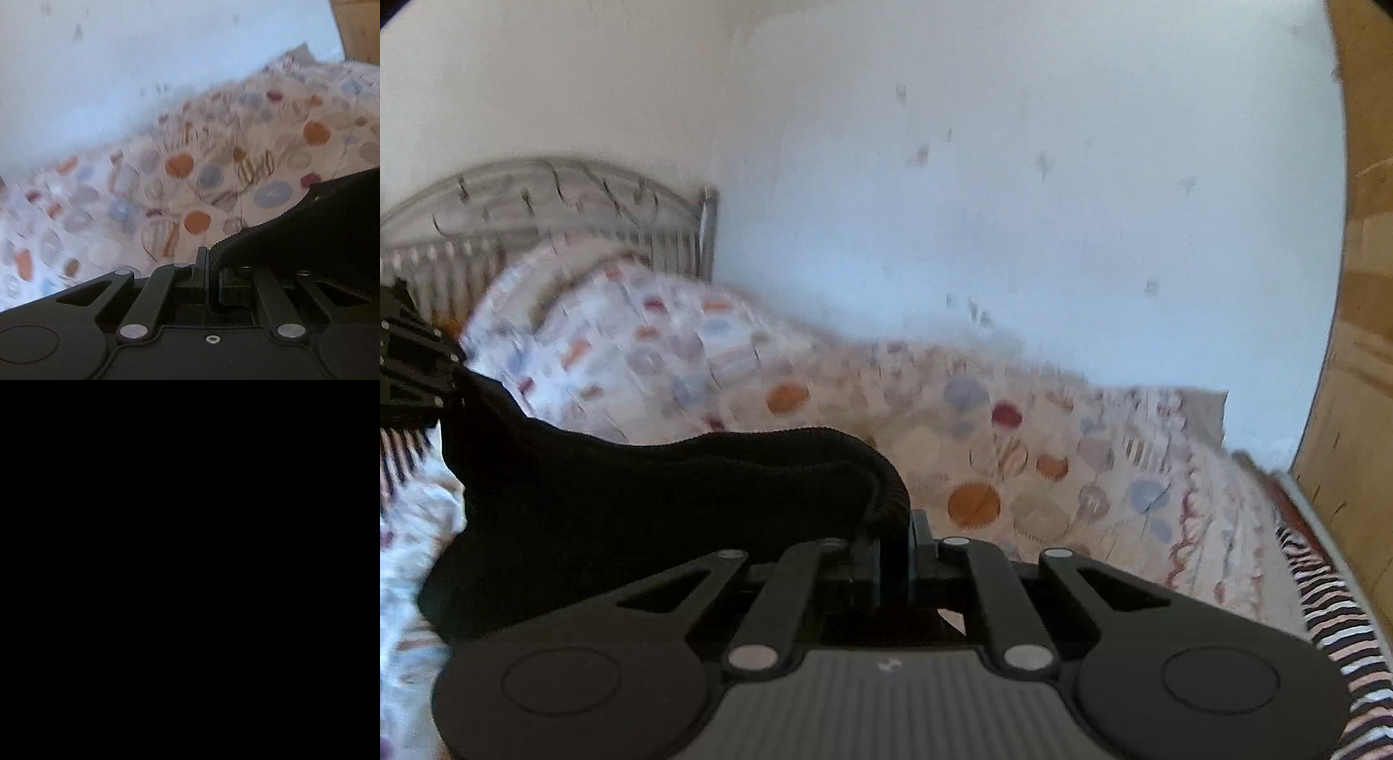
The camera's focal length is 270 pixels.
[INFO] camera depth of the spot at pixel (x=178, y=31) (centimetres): 119.4
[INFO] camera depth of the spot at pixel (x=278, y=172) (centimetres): 49.0
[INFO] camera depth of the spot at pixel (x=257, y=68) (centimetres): 131.8
